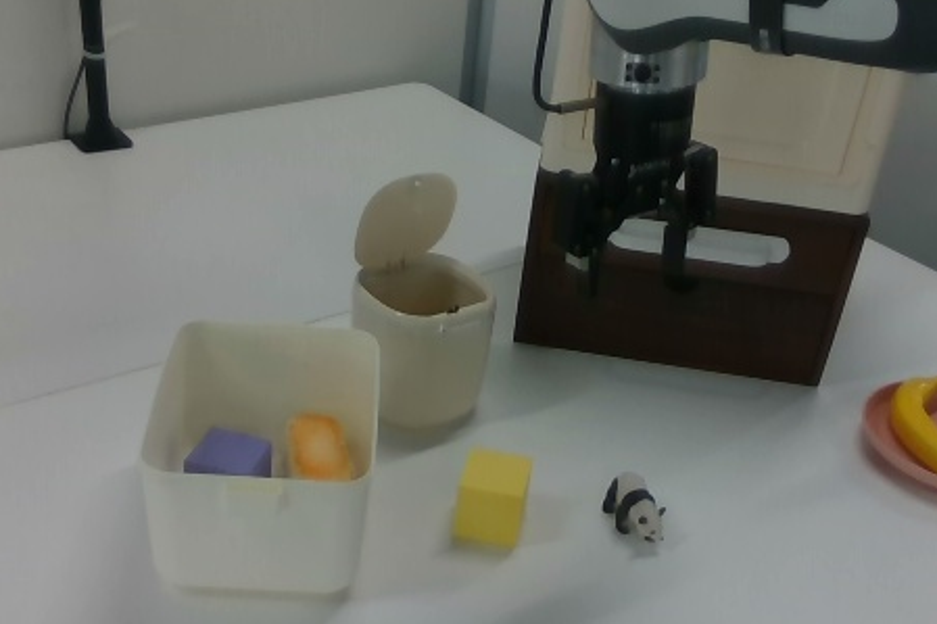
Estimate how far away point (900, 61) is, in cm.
67.7
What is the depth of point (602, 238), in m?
0.98
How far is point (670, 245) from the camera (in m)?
1.04
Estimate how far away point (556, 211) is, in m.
0.97
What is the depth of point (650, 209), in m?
0.99
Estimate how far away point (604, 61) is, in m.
0.92
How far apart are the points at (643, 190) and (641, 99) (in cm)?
7.4
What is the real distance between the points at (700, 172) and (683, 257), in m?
0.07
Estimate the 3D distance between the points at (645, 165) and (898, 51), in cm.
31.2
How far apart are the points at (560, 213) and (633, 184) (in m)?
0.06
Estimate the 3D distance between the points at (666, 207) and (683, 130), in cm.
8.5
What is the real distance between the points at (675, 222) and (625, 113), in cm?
13.2
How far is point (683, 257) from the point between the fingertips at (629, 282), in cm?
5.0
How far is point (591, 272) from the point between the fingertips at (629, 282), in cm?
5.5
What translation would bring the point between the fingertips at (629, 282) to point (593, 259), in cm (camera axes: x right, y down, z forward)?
-3.4, -1.4, -4.6
